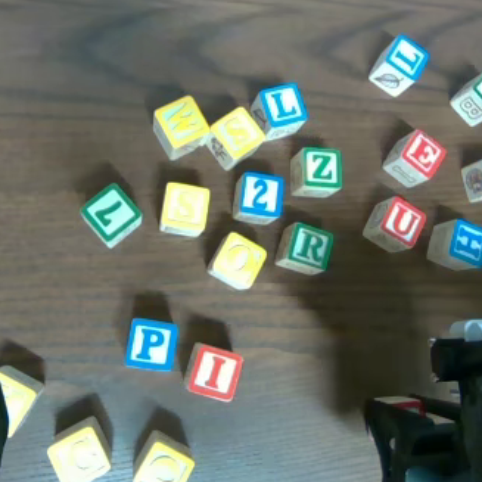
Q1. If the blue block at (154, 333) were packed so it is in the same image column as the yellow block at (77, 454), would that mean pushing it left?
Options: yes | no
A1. yes

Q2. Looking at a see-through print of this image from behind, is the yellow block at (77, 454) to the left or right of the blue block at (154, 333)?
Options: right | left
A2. right

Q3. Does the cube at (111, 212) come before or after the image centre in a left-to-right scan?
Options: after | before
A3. before

